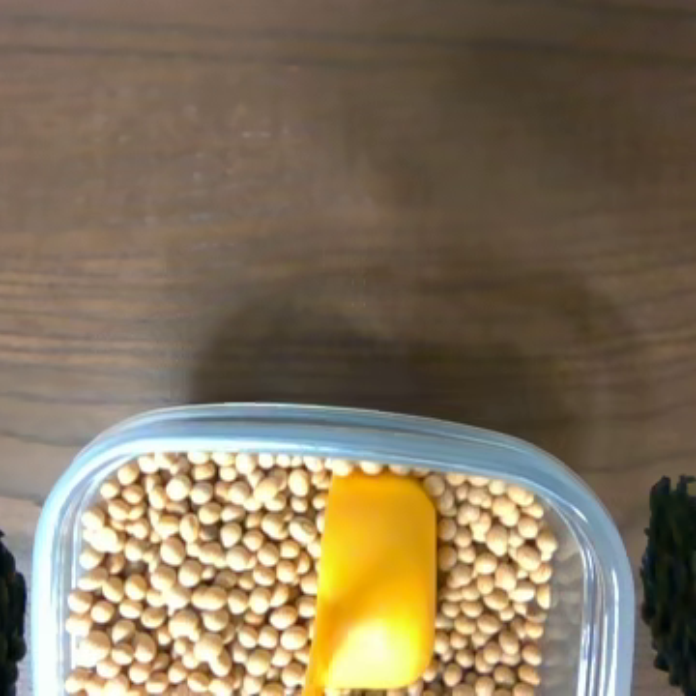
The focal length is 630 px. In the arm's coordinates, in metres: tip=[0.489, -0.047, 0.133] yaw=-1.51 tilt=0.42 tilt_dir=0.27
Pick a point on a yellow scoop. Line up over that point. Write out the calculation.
Yellow scoop: pixel (370, 650)
Spot straight below the gripper: (339, 465)
Offset right in the image ~ 0.009 m
Offset up in the image ~ -0.045 m
Image right, in the arm's axes = (cos(yaw), sin(yaw)) = (cos(-1.51), sin(-1.51)) = (0.061, -0.998)
Image up, in the arm's axes = (-sin(yaw), cos(yaw)) = (0.998, 0.061)
Move = offset right * image right + offset up * image up = 0.009 * (0.061, -0.998) + (-0.045) * (0.998, 0.061) = (-0.044, -0.012) m
Target = tip + move = (0.489, -0.047) + (-0.044, -0.012) = (0.445, -0.059) m
Length of the move = sqrt((-0.044)**2 + (-0.012)**2) = 0.046 m
Lined up before the move (within 0.02 m)? 0.046 >= 0.02, so no
